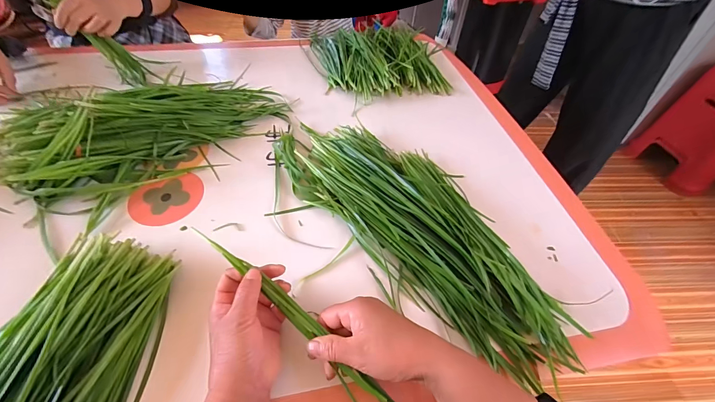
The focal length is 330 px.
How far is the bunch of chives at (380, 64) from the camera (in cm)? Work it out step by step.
Opposite edges: (316, 59), (435, 50)
Physical size ≈ 25.5 cm
Apparent size = √((435 − 316)² + (59 − 50)²) = 119 px
Depth = focal length × physical size ÷ apparent size = 330 × 25.5 ÷ 119 = 70.7 cm
